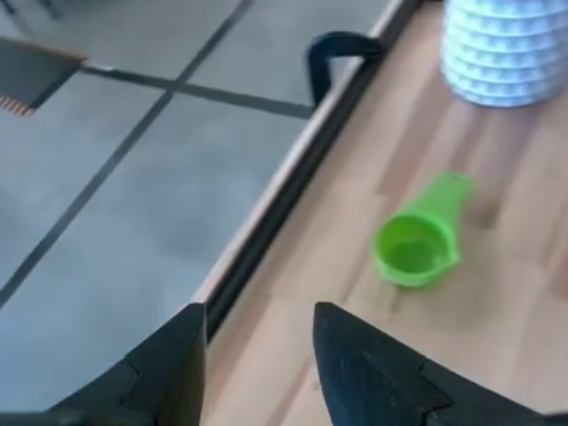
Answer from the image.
For the jaws to reach the white cup at (507,48), they need to travel 0.254m right, 0.093m up and 0.352m forward.
For the fingertips to be even with the green cup at (419,244), the arm must advance 0.286m.
The arm's lateral step to align the jaws with the green cup at (419,244) is 0.169m right.
